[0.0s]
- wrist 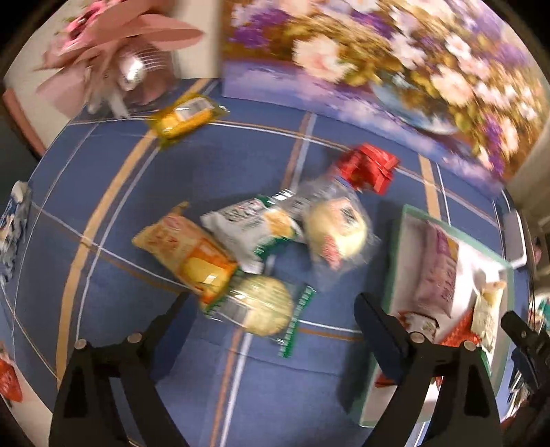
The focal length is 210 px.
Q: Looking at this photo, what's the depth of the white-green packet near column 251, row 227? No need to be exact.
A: 17 cm
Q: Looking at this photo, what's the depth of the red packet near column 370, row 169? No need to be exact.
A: 19 cm
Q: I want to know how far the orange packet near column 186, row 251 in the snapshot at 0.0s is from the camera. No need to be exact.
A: 16 cm
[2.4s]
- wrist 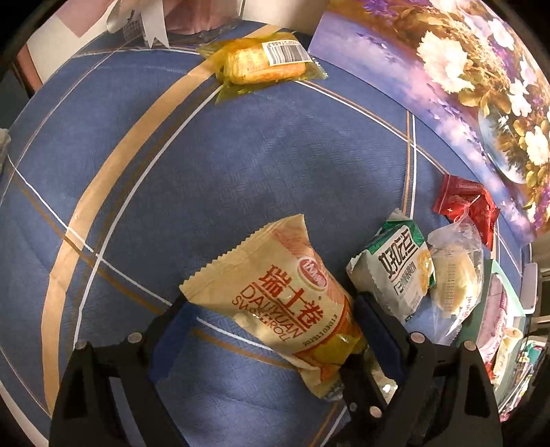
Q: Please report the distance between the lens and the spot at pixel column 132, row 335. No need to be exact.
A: 7 cm
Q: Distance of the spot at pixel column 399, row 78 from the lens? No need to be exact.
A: 17 cm
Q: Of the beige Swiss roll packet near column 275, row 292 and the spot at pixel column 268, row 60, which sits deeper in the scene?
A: the spot at pixel column 268, row 60
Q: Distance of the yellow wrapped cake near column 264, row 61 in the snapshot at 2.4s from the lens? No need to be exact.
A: 12 cm
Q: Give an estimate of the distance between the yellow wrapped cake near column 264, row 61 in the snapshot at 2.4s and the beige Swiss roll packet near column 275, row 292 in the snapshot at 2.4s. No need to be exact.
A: 17 cm
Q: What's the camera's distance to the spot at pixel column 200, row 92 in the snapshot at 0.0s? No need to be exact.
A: 31 cm
